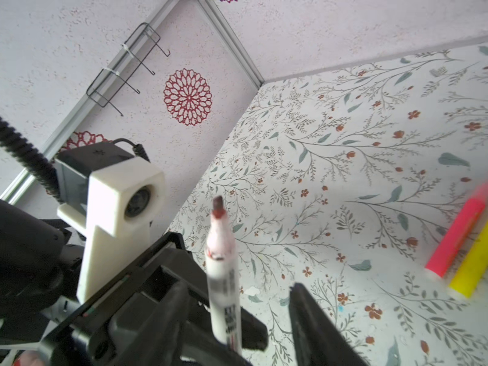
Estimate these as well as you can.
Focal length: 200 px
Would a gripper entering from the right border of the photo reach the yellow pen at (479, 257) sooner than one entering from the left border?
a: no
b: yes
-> b
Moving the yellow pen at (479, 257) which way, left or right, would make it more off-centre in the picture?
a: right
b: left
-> a
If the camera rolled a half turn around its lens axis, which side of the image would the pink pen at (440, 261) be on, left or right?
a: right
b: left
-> b
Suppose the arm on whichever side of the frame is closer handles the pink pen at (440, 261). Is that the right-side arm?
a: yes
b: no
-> a
